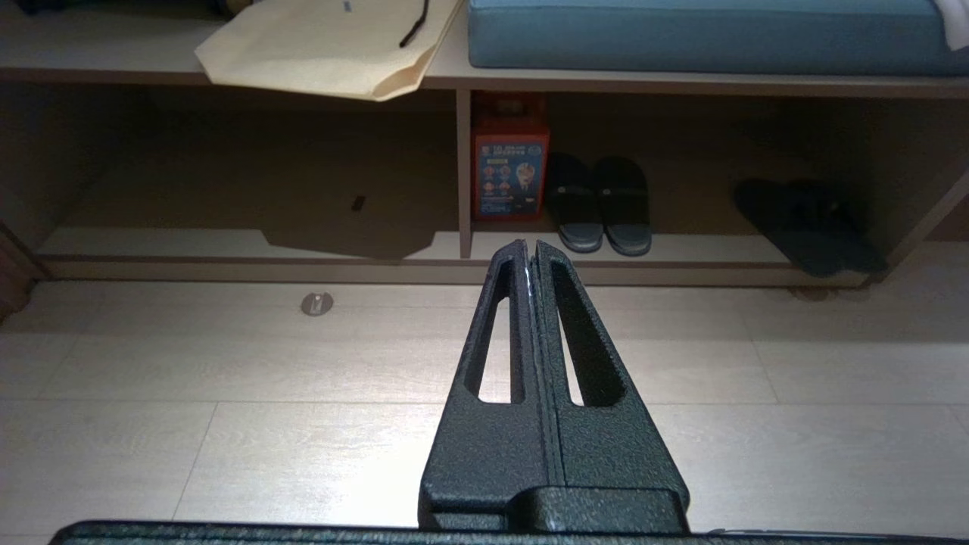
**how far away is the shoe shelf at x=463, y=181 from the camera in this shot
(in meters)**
About 0.782 m

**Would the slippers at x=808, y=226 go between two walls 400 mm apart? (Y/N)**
Y

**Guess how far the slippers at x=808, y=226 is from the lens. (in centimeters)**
About 94.8 cm

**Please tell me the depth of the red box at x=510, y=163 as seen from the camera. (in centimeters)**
About 88.7 cm

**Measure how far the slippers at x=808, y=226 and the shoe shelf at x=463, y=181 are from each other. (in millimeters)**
About 687 mm

